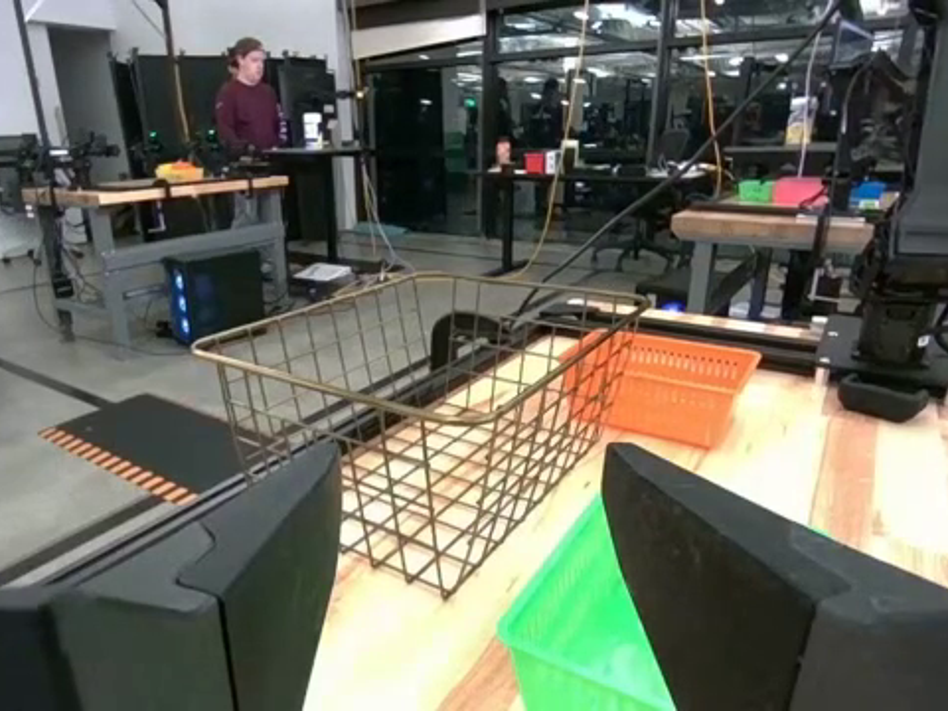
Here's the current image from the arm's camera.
What's the end-effector-frame vertical offset between the gripper's line and the green basket at (x=571, y=632) (cm)?
=> 17.9 centimeters down.
What's the left-right separation from the fingertips to the green basket at (x=571, y=632) (cm)?
=> 6.4 centimeters right.
Please estimate how far the green basket at (x=571, y=632) lies ahead of the gripper tips along its pointing axis. In cm, please.
=> 15.4 centimeters.
